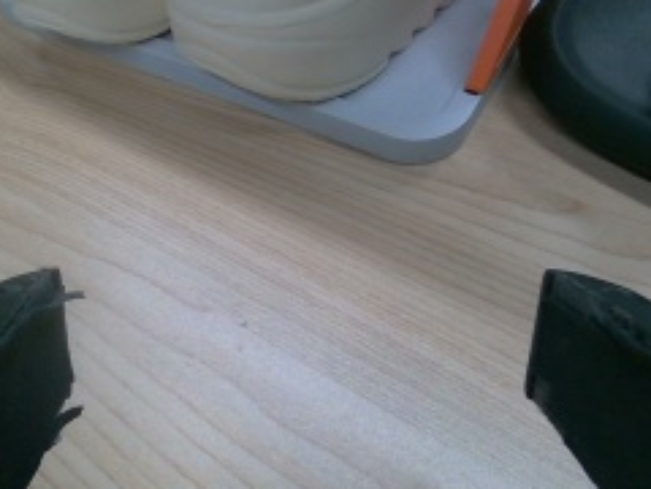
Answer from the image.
Operator: How far does pixel (221, 468) lie from the point of view of this shot? Give it in inches. Return JSON.
Robot: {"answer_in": 6.4}
Operator: How far does pixel (419, 177) lie from the point of view of this shot? Give it in inches. Return JSON.
Robot: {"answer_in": 8.5}
Operator: How far does pixel (17, 349) lie from the point of view of this shot? Give it in inches. Return JSON.
Robot: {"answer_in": 2.8}
